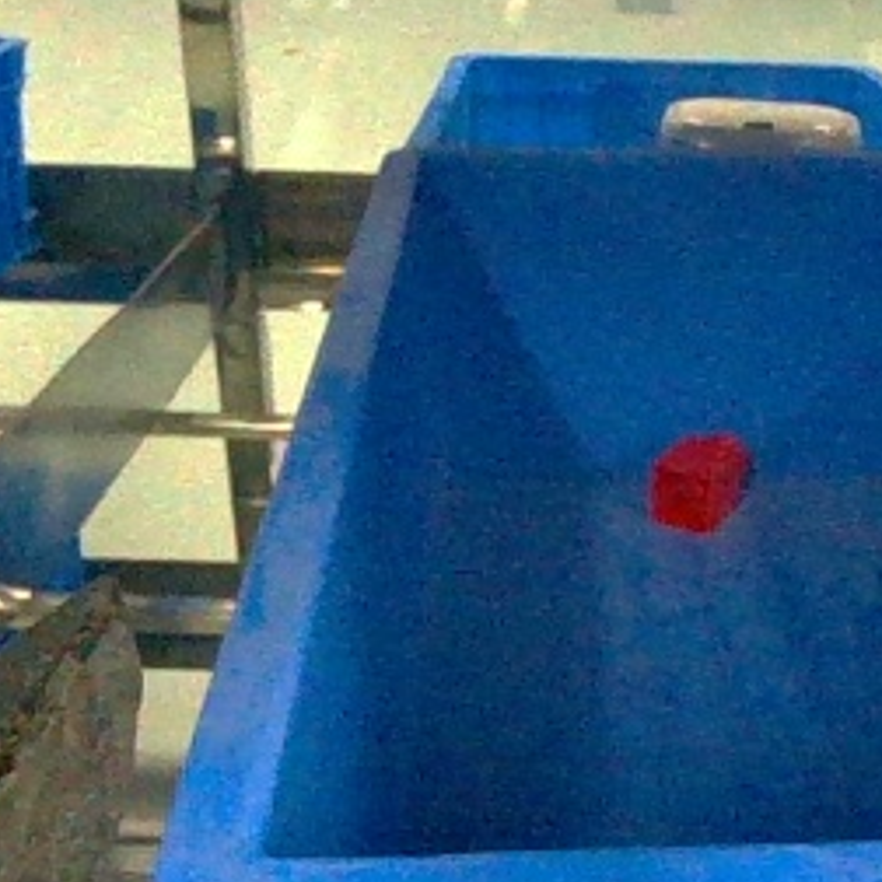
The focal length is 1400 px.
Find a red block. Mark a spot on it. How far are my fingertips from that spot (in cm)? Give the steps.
Where the fingertips would meet: at (713, 629), depth ≈ 10.1 cm
Red block: at (701, 477), depth ≈ 66.3 cm
Ahead = object depth - fingertip depth = 66.3 - 10.1 = 56.2 cm
Right of the fingertips ≈ 4.4 cm
Down from the fingertips ≈ 5.5 cm
Distance = √(ahead² + right² + down²) = √(56.2² + 4.4² + 5.5²) = 56.6 cm
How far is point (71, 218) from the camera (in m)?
1.130
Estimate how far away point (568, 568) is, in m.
0.635
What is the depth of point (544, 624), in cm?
59.5
